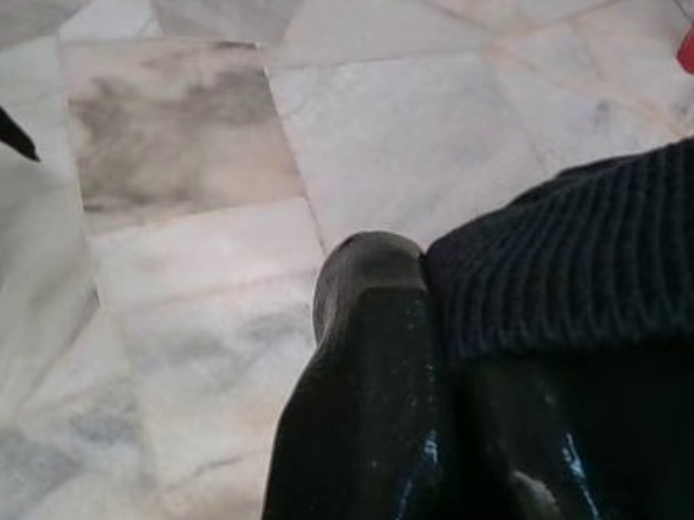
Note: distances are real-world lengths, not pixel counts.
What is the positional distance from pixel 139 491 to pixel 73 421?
12.5cm

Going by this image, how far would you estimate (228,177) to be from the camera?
3.108 feet

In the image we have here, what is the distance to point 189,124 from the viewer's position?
3.252 feet

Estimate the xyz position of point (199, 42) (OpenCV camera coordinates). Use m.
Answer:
(-0.234, -0.347, 1.051)

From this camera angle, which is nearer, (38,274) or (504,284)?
(504,284)

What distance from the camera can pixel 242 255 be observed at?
89.9 cm

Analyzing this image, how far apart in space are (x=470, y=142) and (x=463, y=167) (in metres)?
0.041

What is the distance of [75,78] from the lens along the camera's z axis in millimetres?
1053

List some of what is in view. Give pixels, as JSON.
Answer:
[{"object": "ribbed hem", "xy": [640, 236]}]

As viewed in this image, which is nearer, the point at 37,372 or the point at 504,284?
the point at 504,284

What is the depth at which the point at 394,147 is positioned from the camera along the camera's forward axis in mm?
932

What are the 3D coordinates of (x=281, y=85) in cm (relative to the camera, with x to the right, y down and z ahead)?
(-9.8, -26.5, 99.8)

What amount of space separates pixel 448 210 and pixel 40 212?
0.578 meters

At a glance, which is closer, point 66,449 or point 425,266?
point 425,266

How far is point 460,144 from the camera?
3.023 ft

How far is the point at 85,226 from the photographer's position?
0.948 metres

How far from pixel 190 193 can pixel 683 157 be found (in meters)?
0.919

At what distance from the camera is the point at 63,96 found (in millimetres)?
1042
